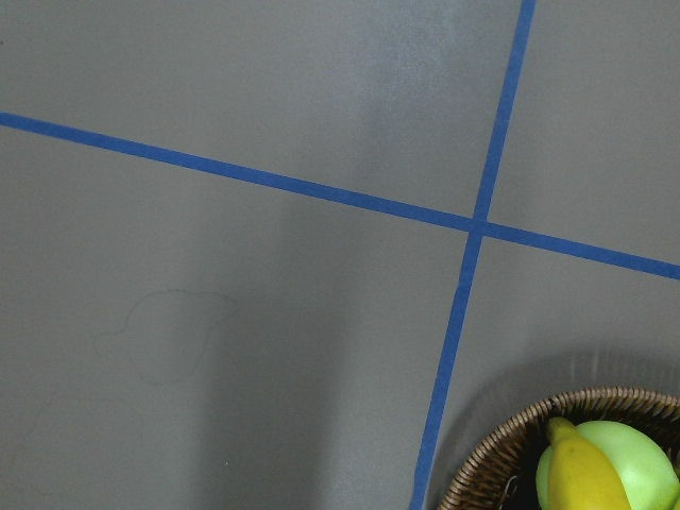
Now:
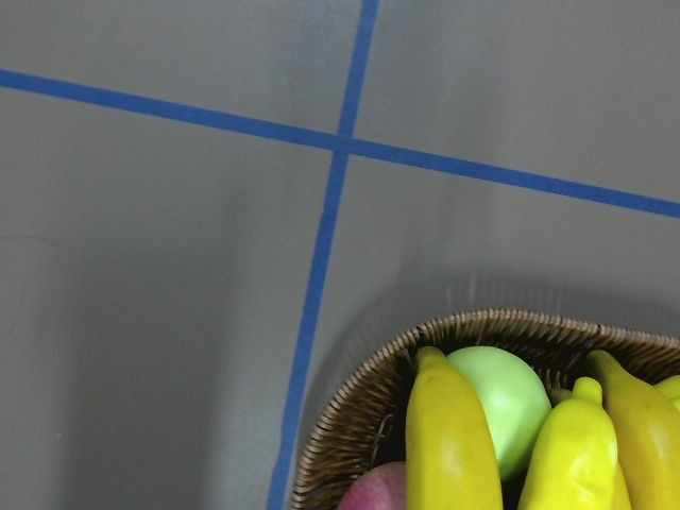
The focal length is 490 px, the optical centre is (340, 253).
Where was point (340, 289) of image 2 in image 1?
[471, 356]
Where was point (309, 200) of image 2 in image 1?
[446, 275]
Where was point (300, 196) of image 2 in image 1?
[438, 271]
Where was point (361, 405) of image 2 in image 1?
[492, 465]
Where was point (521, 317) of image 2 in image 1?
[648, 397]
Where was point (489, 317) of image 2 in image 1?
[618, 395]
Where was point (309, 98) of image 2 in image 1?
[450, 186]
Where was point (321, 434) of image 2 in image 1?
[459, 487]
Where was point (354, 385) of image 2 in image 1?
[490, 446]
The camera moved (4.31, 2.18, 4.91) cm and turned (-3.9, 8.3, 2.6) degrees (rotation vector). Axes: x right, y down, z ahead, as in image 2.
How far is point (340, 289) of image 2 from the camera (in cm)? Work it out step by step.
Same point in image 1: (471, 356)
Lens distortion: small
Without the rotation = (471, 356) rotated by (3.9, -8.3, -2.6) degrees = (400, 315)
Parallax in x = 400 - 340 = 60 px
Pixels from centre = 400 - 340 = 60 px
Depth = (focal length × move right - pixels from centre × move ahead) / parallax = (490 × 4.31 - 60 × 4.91) / 60 = (2111.9 - 294.6) / 60 = 1817.3 / 60 = 30.3 cm
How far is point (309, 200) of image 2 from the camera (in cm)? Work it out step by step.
Same point in image 1: (446, 275)
Lens distortion: small
Without the rotation = (446, 275) rotated by (3.9, -8.3, -2.6) degrees = (374, 238)
Parallax in x = 374 - 309 = 65 px
Pixels from centre = 374 - 340 = 34 px
Depth = (focal length × move right - pixels from centre × move ahead) / parallax = (490 × 4.31 - 34 × 4.91) / 65 = (2111.9 - 166.94) / 65 = 1944.96 / 65 = 29.9 cm
